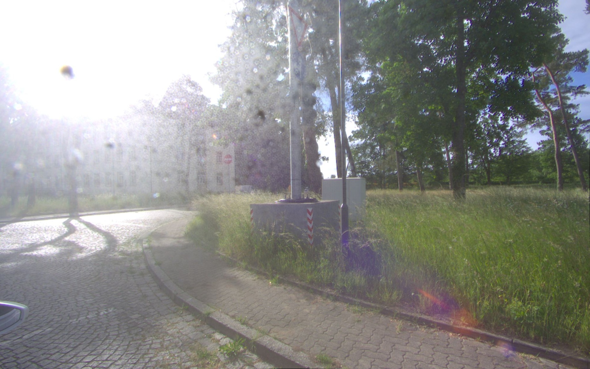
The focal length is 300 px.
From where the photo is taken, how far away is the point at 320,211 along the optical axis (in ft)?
18.9

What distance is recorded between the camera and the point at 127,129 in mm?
44523

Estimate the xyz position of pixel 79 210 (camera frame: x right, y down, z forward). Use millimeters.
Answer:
(-14821, 1320, 20714)

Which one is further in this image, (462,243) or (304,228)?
(304,228)

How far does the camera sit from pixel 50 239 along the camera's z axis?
9.69 meters

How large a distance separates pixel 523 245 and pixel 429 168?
15587 millimetres

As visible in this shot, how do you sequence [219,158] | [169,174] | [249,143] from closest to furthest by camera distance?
[249,143] → [169,174] → [219,158]

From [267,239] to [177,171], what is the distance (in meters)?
42.5

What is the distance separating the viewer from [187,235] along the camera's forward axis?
9.55 m

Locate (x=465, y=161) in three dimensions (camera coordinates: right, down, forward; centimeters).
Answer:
(880, -140, 1559)

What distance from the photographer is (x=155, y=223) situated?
14.1 metres

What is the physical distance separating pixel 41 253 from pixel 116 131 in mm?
44935

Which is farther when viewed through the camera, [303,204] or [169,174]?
[169,174]

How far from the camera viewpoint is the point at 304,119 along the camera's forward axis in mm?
6094

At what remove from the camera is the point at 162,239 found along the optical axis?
366 inches

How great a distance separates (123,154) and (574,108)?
210 feet

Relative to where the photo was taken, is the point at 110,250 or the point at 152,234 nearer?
the point at 110,250

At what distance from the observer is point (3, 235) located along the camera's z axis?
34.1ft

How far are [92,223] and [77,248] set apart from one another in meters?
6.56

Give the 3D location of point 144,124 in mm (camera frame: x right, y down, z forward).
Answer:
(-21400, -8941, 42845)

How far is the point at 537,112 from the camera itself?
14821mm

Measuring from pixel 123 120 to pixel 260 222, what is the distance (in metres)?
47.5

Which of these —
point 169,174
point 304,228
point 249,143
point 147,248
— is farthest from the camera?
point 169,174
